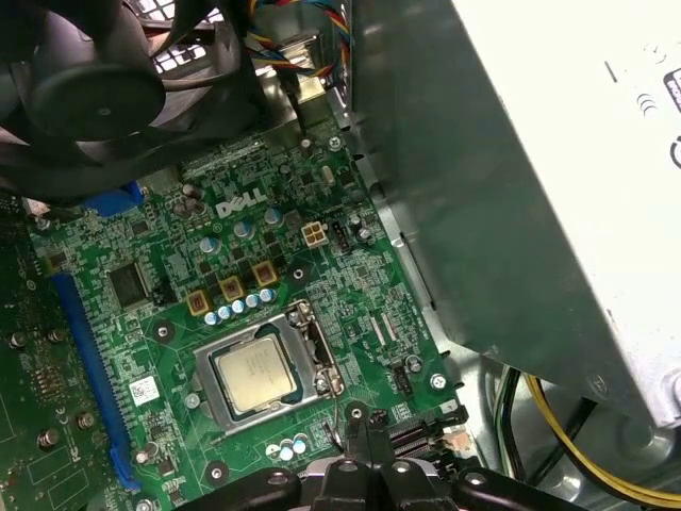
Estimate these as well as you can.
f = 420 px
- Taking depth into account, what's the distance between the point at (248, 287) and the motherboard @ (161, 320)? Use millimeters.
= 48
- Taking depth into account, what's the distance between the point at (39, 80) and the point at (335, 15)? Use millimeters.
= 94
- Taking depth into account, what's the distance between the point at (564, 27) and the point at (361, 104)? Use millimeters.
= 123
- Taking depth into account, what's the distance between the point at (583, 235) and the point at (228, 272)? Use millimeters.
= 174
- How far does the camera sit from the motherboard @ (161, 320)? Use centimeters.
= 21.4
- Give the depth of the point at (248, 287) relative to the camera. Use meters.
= 0.213
